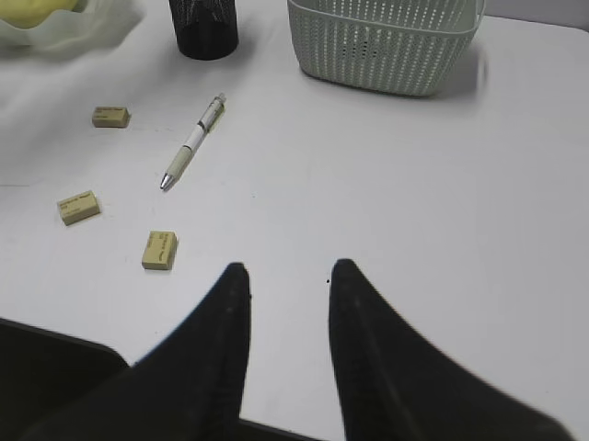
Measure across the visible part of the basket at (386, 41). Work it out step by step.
Actual size ≈ 17.7 cm
Edge pixels: (294, 48), (467, 48)
Size in pixels = 467 − 294 = 173 px
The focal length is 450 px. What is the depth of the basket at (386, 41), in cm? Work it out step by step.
Distance from the camera = focal length × actual size / size in pixels = 450 × 17.7 / 173 = 46.0 cm
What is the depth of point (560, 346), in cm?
33.3
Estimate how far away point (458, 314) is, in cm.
34.6
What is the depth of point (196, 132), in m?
0.454
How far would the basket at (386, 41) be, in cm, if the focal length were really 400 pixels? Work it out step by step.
Distance from the camera = focal length × actual size / size in pixels = 400 × 17.7 / 173 = 40.9 cm
